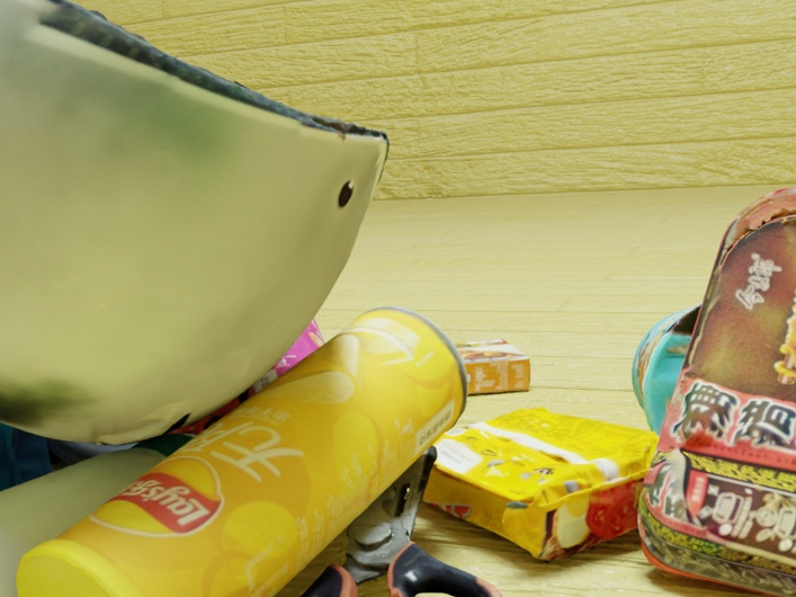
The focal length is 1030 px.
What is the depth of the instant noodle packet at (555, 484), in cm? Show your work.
Edges: (426, 485), (641, 485)
True size ≈ 10.8 cm
Size in the image = 641 - 426 = 215 px
Depth = focal length · true size / size in the image = 1030 · 10.8 / 215 = 51.7 cm
